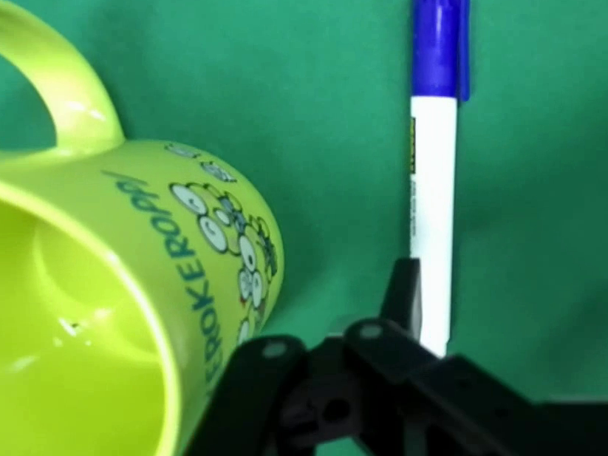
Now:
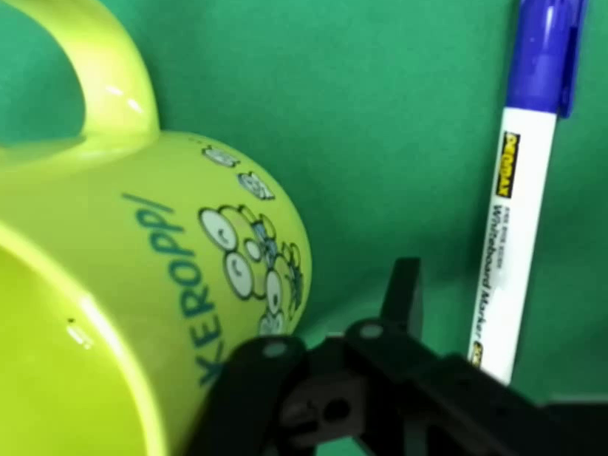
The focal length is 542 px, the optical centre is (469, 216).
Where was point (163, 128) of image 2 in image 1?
[128, 137]
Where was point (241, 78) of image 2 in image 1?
[190, 92]
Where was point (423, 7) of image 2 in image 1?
[343, 17]
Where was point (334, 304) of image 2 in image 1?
[295, 282]
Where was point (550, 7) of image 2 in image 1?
[439, 5]
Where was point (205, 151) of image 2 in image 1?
[165, 156]
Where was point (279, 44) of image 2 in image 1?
[221, 60]
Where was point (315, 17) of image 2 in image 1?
[250, 33]
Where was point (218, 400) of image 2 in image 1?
on the gripper
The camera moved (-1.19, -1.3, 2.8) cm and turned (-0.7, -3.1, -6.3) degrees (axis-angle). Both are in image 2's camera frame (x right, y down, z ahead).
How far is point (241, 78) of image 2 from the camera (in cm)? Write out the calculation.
Same point in image 1: (190, 92)
Lens distortion: small
Without the rotation = (190, 92) rotated by (0.7, 3.1, 6.3) degrees = (240, 61)
Shift in y = 61 - 78 = -17 px
Pixels from centre = 61 - 216 = -155 px
Depth = (focal length × move down - pixels from centre × move ahead) / shift = (542 × (-1.3) - (-155) × 2.8) / (-17) = (-704.6 - (-434)) / (-17) = -270.6 / (-17) = 15.9 cm
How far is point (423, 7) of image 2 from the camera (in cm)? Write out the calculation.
Same point in image 1: (343, 17)
Lens distortion: small
Without the rotation = (343, 17) rotated by (0.7, 3.1, 6.3) degrees = (396, 1)
Shift in x = 396 - 423 = -27 px
Pixels from centre = 396 - 469 = -73 px
Depth = (focal length × move right - pixels from centre × move ahead) / shift = (542 × (-1.19) - (-73) × 2.8) / (-27) = (-644.98 - (-204.4)) / (-27) = -440.58 / (-27) = 16.3 cm
